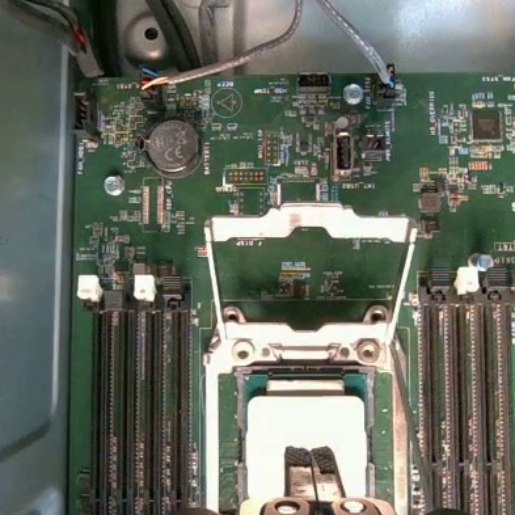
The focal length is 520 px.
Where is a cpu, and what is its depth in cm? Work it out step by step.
Location: (307, 426)
Edge pixels: (244, 448), (367, 448)
Size in pixels = 367 - 244 = 123 px
True size ≈ 4.4 cm
Depth = focal length * true size / size in pixels = 520 * 4.4 / 123 = 18.6 cm
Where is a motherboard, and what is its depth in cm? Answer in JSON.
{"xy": [490, 167], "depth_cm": 20.1}
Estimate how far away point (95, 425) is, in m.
0.19
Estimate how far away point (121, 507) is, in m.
0.19
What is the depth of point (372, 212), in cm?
19.6
